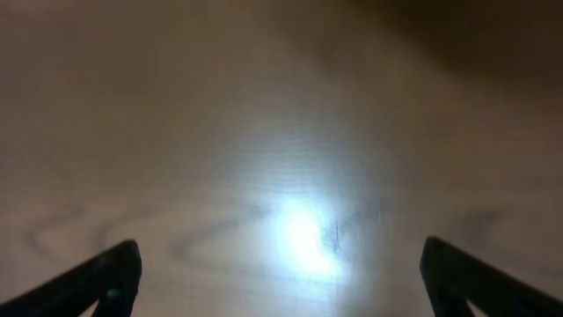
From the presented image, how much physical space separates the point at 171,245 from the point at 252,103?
15.5cm

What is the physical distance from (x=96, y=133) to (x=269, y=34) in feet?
0.59

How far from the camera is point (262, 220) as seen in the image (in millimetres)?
232

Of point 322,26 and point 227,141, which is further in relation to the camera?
point 227,141

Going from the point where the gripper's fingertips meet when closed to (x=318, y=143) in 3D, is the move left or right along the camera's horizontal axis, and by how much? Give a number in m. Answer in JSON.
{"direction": "right", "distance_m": 0.028}

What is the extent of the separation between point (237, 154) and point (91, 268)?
154 mm

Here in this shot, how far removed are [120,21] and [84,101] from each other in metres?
0.08

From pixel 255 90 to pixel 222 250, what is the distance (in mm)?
141

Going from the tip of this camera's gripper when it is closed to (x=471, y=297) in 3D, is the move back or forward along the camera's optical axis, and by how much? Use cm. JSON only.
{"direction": "back", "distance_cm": 2.5}

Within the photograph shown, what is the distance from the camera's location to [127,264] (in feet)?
0.29

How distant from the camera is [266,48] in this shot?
19.7 cm

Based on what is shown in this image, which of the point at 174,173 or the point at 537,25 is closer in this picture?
the point at 537,25

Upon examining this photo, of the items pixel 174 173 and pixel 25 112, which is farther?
pixel 25 112

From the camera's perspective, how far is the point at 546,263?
18.6 centimetres

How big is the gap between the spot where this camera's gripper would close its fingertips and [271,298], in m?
0.18

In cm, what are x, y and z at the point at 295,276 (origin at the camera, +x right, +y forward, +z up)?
(1.4, 23.8, -9.9)

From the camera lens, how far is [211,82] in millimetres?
213

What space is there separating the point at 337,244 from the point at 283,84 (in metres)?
0.13

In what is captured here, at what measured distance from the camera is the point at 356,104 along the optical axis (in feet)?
0.63

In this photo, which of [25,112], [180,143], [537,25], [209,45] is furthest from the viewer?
[25,112]

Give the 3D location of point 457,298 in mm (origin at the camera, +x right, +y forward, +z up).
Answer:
(48, 76, -38)

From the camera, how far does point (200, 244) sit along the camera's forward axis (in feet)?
0.83

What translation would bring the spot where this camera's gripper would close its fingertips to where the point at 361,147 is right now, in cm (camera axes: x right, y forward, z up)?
(5.8, 10.3, 4.2)

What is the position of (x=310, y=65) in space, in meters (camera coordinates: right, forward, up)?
(0.021, 0.192, 0.062)

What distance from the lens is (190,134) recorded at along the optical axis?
229 mm

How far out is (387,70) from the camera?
0.18m

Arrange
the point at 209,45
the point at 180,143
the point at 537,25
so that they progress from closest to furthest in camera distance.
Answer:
the point at 537,25
the point at 209,45
the point at 180,143
